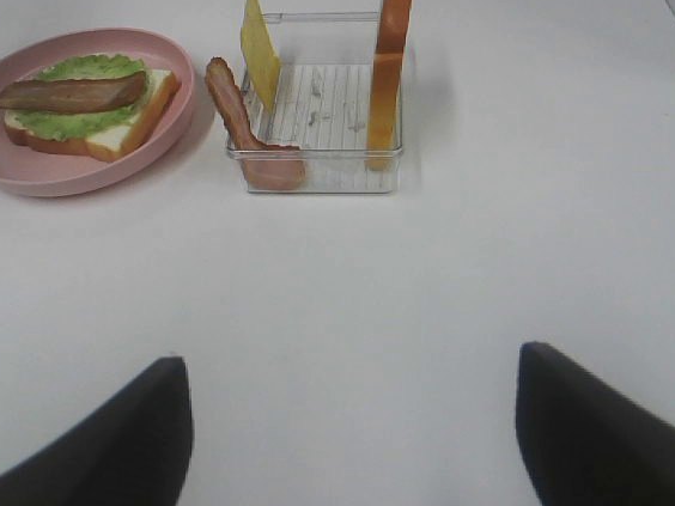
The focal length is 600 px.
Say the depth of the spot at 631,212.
Looks like 44.3 cm.
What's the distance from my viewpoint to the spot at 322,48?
About 56.4 cm.
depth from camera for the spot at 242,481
Roughly 33.8 cm.
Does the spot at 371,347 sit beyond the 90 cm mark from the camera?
No
